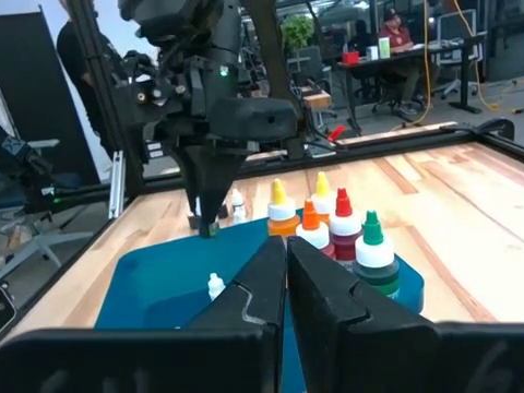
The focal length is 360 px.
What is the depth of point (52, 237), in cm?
230.0
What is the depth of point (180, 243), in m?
0.408
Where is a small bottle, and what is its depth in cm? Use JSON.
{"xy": [376, 266], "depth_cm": 25.7}
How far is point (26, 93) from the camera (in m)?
2.351
